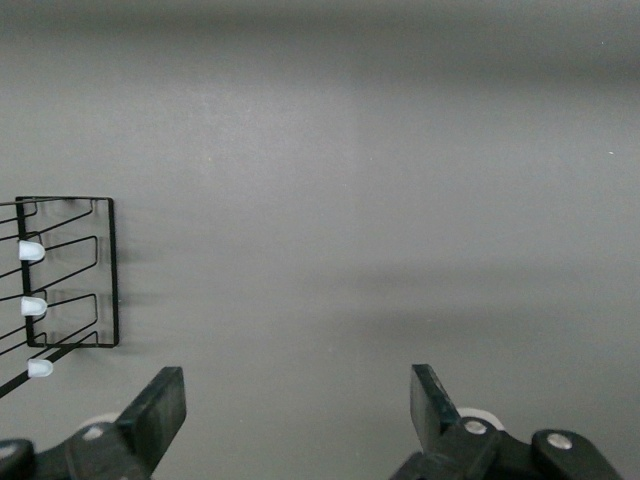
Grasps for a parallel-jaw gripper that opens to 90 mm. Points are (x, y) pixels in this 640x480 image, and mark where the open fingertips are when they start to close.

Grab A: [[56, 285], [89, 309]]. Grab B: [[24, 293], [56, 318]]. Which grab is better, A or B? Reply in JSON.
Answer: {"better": "B", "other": "misses"}

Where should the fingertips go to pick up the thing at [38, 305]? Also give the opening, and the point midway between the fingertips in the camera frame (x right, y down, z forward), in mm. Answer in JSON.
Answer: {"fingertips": [[33, 287], [50, 317]], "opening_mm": 50, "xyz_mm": [-411, 85, 561]}

